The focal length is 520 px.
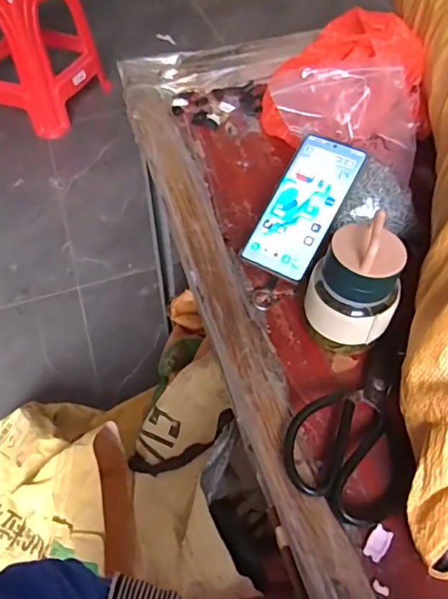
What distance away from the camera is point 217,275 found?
1.736ft

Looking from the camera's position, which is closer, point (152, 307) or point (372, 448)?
point (372, 448)

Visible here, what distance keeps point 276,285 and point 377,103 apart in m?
0.260

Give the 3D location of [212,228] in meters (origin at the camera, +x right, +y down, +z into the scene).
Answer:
(-0.013, -0.079, 0.572)

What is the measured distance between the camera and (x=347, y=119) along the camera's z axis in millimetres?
603

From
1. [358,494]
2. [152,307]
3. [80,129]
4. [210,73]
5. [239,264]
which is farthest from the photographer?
[80,129]

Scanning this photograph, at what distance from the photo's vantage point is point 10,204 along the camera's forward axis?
1604mm

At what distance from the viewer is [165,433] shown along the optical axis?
641 millimetres

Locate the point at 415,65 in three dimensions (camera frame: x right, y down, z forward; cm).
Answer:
(22.8, -27.8, 61.9)

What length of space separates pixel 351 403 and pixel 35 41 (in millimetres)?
1662

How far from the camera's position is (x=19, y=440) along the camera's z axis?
3.157ft

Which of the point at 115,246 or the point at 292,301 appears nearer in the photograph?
the point at 292,301

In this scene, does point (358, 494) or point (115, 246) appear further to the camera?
point (115, 246)

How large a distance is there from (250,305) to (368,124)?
27.7cm

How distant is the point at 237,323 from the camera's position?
1.621ft

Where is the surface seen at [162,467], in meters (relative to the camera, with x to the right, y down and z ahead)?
(-0.073, 0.198, 0.612)

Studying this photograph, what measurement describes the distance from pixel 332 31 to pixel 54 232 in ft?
3.417

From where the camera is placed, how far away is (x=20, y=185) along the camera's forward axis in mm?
1663

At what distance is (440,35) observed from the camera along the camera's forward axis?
0.588 metres

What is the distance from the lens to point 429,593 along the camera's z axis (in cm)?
37.2

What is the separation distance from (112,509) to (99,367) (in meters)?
0.651

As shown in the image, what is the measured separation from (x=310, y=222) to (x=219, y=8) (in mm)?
2150

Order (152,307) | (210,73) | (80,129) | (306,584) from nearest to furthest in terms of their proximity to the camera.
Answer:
(306,584), (210,73), (152,307), (80,129)
